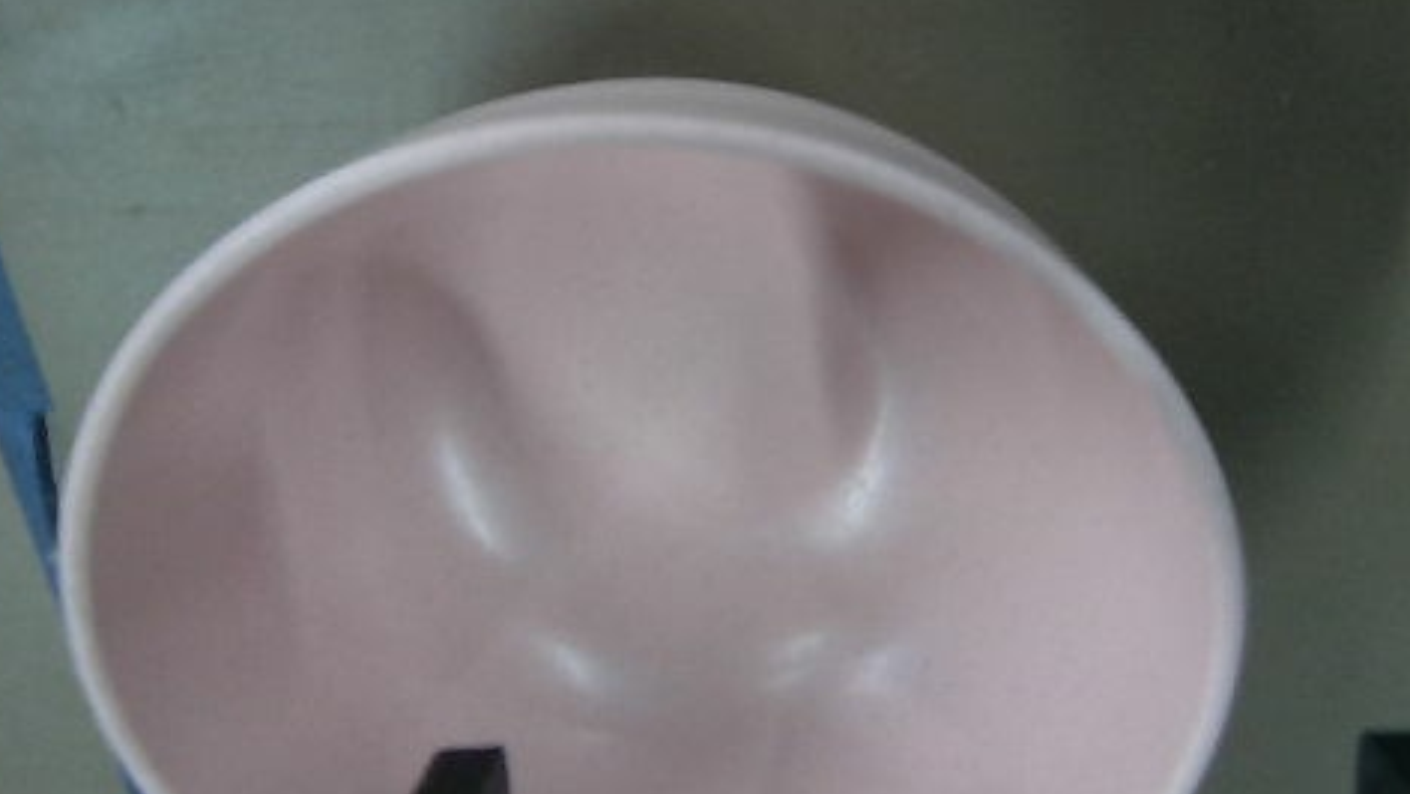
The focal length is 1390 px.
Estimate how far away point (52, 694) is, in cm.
21.8
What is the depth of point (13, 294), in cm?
18.7
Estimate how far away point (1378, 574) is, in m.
0.206
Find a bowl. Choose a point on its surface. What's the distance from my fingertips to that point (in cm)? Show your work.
Where the fingertips would meet: at (924, 772), depth ≈ 16.0 cm
Bowl: at (646, 434), depth ≈ 19.3 cm
Ahead = object depth - fingertip depth = 19.3 - 16.0 = 3.3 cm
Right of the fingertips ≈ -3.6 cm
Down from the fingertips ≈ -3.5 cm
Distance = √(ahead² + right² + down²) = √(3.3² + (-3.6)² + (-3.5)²) = 6.0 cm
